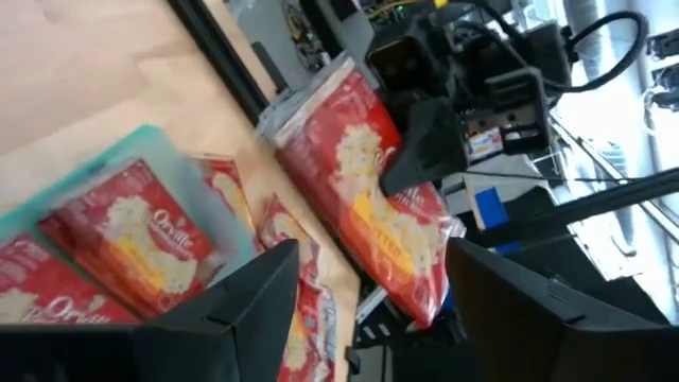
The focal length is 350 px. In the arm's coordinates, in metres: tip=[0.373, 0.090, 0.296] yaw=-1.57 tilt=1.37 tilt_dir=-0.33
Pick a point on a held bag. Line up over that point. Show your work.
Held bag: at (365, 181)
Going straight down, the gripper lands: left of the image
Offset right in the image ≈ 0.035 m
Offset up in the image ≈ 0.082 m
Image right, in the arm's axes = (cos(yaw), sin(yaw)) = (cos(-1.57), sin(-1.57)) = (0.001, -1.000)
Image up, in the arm's axes = (-sin(yaw), cos(yaw)) = (1.000, 0.001)
Move = offset right * image right + offset up * image up = 0.035 * (0.001, -1.000) + 0.082 * (1.000, 0.001) = (0.082, -0.035) m
New position = tip + move = (0.373, 0.090) + (0.082, -0.035) = (0.455, 0.055) m
Length of the move = sqrt(0.082^2 + (-0.035)^2) = 0.089 m
Lined up already (within 0.02 m)? 0.089 >= 0.02, so no
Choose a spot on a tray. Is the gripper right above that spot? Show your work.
Tray: at (159, 143)
Going straight down, the gripper lands: left of the image
Offset right in the image ≈ -0.008 m, after correcting for the viewing angle (in raw pixels, the point is right of the landing spot)
Offset up in the image ≈ 0.239 m
Image right, in the arm's axes = (cos(yaw), sin(yaw)) = (cos(-1.57), sin(-1.57)) = (0.001, -1.000)
Image up, in the arm's axes = (-sin(yaw), cos(yaw)) = (1.000, 0.001)
Move = offset right * image right + offset up * image up = -0.008 * (0.001, -1.000) + 0.239 * (1.000, 0.001) = (0.239, 0.008) m
New position = tip + move = (0.373, 0.090) + (0.239, 0.008) = (0.612, 0.098) m
Length of the move = sqrt(0.239^2 + 0.008^2) = 0.239 m
Lined up (within 0.02 m)? 0.239 >= 0.02, so no
